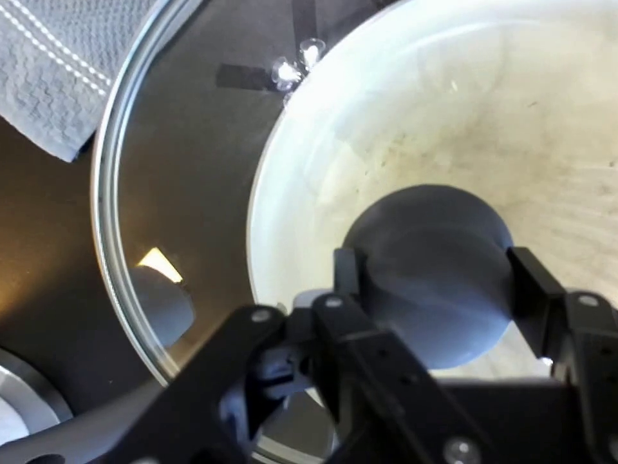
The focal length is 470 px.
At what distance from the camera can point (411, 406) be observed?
0.258 ft

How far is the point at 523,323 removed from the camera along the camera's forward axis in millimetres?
146

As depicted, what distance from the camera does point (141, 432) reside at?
0.276 feet

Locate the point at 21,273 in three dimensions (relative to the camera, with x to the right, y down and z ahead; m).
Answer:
(-0.201, 0.029, 0.350)

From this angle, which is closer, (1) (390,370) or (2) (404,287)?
(1) (390,370)

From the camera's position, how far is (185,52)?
0.937 ft

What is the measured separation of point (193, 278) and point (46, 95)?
0.468 feet

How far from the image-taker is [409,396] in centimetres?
8.2

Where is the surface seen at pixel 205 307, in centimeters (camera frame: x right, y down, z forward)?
(-7.2, 5.3, 33.9)

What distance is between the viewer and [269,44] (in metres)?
0.28

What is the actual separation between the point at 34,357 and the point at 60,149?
16.5 cm

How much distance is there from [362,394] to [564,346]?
0.179 ft

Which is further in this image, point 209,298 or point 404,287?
point 209,298

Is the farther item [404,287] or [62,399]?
[62,399]

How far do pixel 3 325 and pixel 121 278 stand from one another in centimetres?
21.0

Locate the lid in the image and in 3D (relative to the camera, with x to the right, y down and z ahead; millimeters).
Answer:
(183,174), at (-80, -37, 311)

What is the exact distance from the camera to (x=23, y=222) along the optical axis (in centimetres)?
33.6

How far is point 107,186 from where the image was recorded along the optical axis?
202mm
